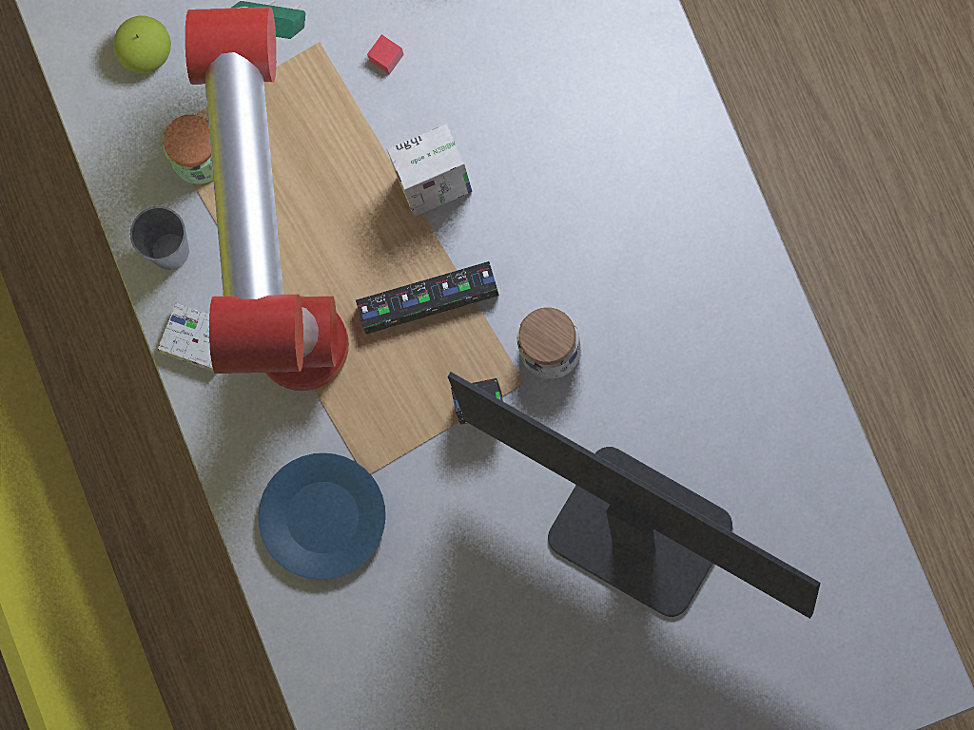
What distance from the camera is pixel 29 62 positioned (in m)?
5.881

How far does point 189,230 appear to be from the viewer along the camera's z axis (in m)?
4.983

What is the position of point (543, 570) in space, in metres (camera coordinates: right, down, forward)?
(0.079, 0.287, 4.859)

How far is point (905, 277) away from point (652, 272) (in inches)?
35.74

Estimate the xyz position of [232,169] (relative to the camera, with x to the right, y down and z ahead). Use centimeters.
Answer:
(-32.6, -25.1, 447.4)

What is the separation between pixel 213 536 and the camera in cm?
570.9

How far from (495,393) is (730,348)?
350 millimetres

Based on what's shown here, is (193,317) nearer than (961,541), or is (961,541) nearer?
(193,317)

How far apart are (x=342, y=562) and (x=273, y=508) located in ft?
0.410

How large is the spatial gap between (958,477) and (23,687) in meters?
1.880

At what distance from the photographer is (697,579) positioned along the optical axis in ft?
15.855

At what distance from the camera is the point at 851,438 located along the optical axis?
4.866m

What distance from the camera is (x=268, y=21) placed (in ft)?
14.953

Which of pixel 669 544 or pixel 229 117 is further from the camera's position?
pixel 669 544

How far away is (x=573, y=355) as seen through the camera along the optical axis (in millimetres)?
4829

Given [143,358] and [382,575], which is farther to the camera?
[143,358]

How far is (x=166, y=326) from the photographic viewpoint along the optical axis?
4928 mm
